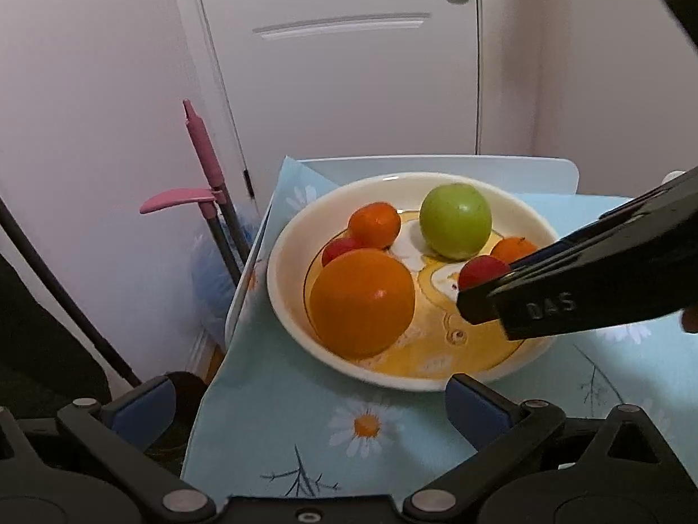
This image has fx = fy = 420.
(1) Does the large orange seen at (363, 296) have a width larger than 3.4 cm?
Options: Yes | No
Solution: Yes
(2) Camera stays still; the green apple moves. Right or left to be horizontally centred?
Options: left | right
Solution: left
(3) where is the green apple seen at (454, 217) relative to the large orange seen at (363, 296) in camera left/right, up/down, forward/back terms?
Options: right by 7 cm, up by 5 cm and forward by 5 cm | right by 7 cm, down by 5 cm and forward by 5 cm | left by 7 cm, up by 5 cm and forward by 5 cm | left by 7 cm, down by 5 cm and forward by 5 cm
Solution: right by 7 cm, up by 5 cm and forward by 5 cm
